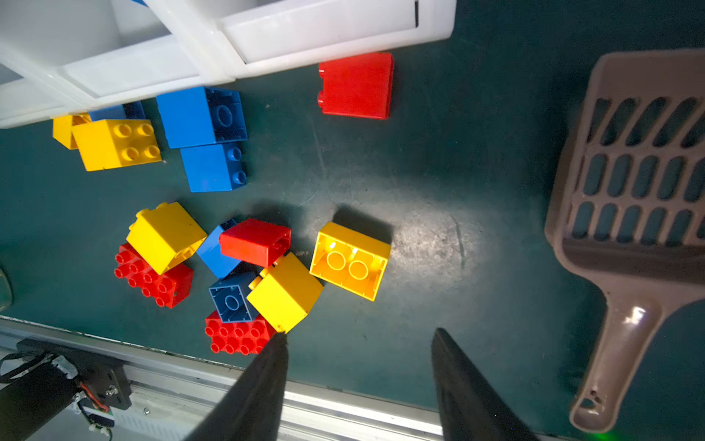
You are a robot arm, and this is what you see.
- In image terms, which way, right or left, should the gripper shift to go from the hollow-side-up blue brick @ (202, 112) over to the brown slotted scoop @ (625, 225)?
- right
- After turning this image a quarter turn counterclockwise, is the hollow-side-up blue brick @ (202, 112) below or above the brown slotted scoop @ (625, 225)?
- below
- Trimming the picture strip by strip from its bottom, does the brown slotted scoop @ (625, 225) survive longer than the hollow-side-up blue brick @ (202, 112)?
- no
